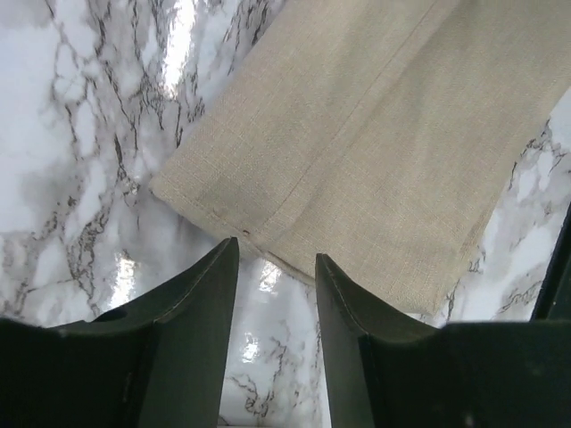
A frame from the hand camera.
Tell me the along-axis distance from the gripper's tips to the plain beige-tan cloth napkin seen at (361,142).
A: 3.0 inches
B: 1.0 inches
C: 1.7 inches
A
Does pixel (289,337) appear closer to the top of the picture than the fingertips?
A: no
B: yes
A
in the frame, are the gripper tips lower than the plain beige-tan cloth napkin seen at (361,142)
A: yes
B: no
A
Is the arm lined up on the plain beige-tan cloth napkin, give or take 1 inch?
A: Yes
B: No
B
